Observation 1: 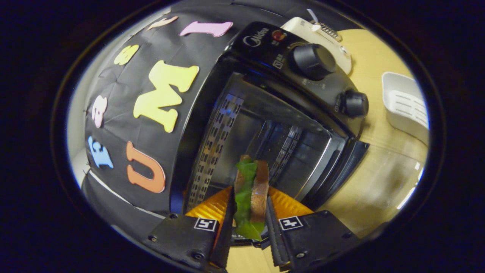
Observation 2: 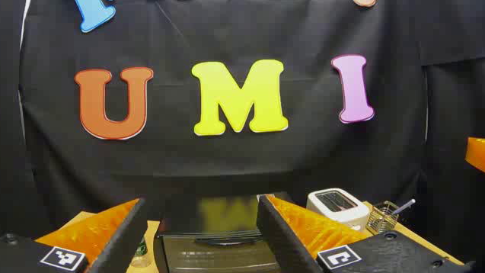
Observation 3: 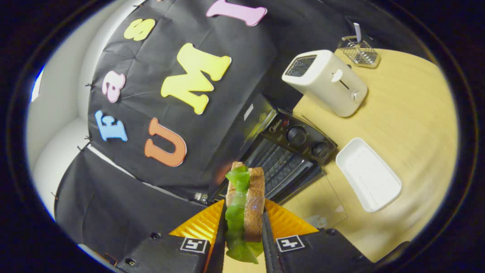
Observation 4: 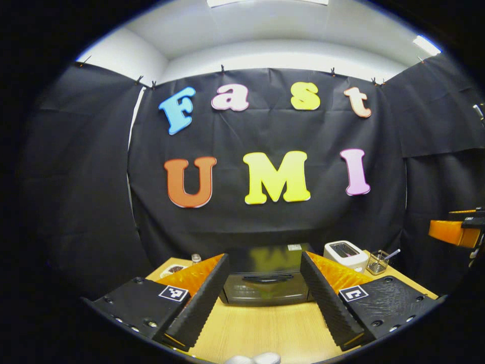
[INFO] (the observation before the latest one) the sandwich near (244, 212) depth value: 0.103 metres
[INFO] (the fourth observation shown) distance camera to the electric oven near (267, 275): 0.343 metres
